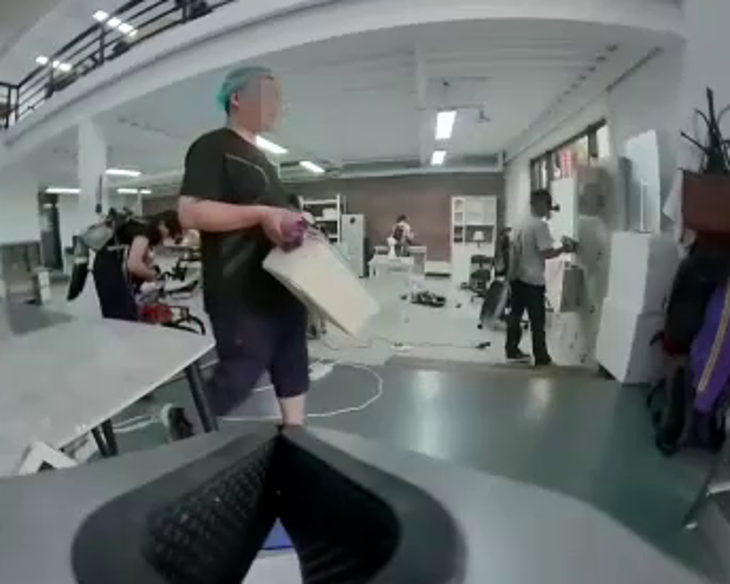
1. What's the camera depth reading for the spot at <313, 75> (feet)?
9.6 feet
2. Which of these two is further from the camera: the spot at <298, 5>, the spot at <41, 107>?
The spot at <41, 107>
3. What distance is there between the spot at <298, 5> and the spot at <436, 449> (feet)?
9.5 feet
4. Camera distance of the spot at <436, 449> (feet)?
4.9 feet
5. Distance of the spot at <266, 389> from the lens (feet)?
6.3 feet
